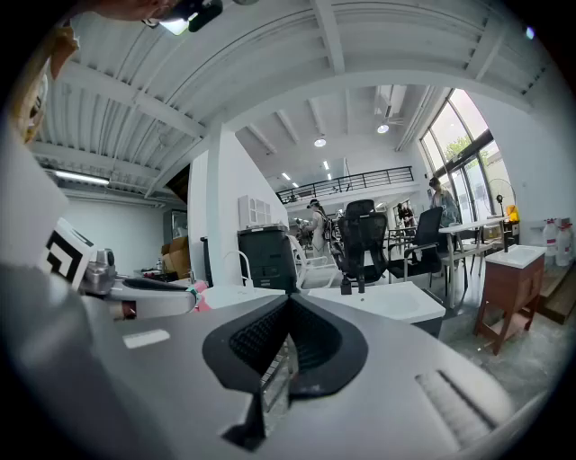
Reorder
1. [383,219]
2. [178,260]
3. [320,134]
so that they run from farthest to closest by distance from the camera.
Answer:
[320,134]
[178,260]
[383,219]

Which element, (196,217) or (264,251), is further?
(196,217)

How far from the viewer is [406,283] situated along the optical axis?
66.9 centimetres

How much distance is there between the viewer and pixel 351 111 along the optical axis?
392.6 centimetres

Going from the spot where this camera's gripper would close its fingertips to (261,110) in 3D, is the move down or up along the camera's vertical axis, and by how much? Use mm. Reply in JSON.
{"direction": "up", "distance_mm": 1410}

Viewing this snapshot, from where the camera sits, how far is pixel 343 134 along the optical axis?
535.0cm

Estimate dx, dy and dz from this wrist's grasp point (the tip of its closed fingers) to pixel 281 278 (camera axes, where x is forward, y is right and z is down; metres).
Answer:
(1.267, -0.078, 0.485)

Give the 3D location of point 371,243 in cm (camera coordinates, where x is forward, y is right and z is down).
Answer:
(126.0, 83.8, 15.4)

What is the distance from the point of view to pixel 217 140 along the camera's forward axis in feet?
4.298

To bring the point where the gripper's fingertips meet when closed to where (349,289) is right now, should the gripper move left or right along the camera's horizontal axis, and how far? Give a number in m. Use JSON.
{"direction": "right", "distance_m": 0.376}

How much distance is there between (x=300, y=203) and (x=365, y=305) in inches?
245.55

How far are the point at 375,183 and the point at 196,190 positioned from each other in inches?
247.54

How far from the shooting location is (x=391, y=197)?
4977 millimetres

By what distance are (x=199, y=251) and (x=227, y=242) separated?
3.305 ft

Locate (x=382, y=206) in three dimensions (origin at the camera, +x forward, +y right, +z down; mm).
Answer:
(5331, 4195, -984)

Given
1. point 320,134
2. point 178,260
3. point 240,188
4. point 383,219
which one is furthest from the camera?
point 320,134

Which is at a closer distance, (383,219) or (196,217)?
(383,219)

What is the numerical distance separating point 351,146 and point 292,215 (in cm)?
430.4

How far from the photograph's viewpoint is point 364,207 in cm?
121.5

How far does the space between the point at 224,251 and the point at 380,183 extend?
20.644 ft

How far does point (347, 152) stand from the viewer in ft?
17.791

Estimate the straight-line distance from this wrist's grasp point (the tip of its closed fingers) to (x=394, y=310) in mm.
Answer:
725

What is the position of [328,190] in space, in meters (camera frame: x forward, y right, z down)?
(6.372, 1.945, -1.874)

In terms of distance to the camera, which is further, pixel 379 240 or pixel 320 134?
pixel 320 134

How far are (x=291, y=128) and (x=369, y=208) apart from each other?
228.61 inches

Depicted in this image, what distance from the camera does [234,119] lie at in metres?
1.296

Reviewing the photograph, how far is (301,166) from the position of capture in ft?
20.436
